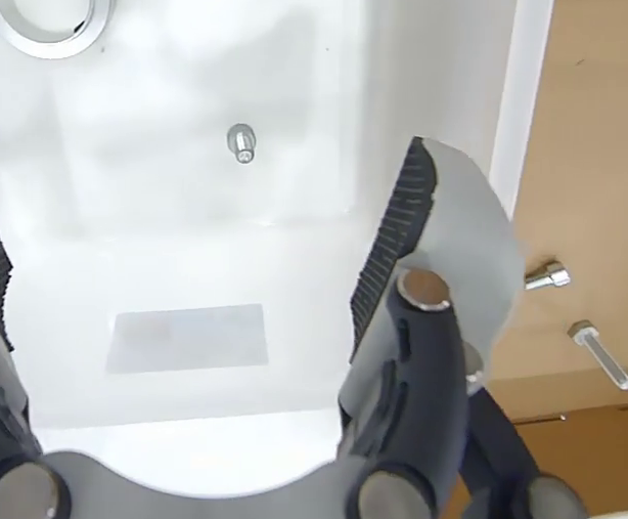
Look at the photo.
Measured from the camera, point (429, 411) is 0.08 metres away.
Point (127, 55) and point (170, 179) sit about 0.06 metres from each other.
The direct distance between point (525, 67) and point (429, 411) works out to 0.08 metres.
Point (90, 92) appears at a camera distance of 0.19 metres.
